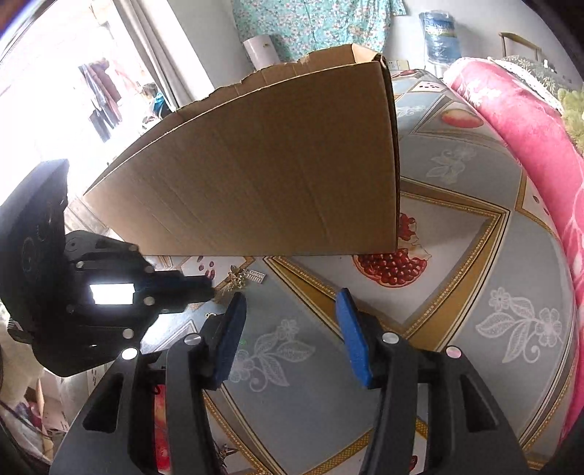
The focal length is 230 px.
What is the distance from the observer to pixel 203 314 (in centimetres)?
16.5

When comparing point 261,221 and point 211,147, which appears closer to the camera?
point 211,147

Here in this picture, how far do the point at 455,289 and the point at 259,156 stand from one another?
0.13 m

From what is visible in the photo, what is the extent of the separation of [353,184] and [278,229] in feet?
0.20

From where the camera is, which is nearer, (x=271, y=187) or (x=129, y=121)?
(x=271, y=187)

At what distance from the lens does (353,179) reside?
0.329 ft

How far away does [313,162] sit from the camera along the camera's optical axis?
98 mm

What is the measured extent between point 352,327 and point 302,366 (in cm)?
4.8

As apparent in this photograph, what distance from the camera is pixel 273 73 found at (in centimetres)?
25.6

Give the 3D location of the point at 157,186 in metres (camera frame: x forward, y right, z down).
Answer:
(0.135, -0.092, -0.041)

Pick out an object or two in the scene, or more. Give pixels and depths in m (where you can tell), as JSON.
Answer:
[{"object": "tall cardboard box", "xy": [262, 175], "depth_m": 0.111}, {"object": "fruit-patterned tablecloth", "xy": [456, 256], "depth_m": 0.112}, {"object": "pink blanket", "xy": [529, 139]}]

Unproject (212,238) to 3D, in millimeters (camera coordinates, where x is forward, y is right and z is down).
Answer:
(173, -62, -6)

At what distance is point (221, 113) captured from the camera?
8.5 centimetres

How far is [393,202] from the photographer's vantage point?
0.343 feet

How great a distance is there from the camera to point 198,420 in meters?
0.04

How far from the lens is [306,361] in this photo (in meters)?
0.12

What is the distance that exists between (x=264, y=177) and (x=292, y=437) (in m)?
0.14

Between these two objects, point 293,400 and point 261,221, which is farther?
point 261,221
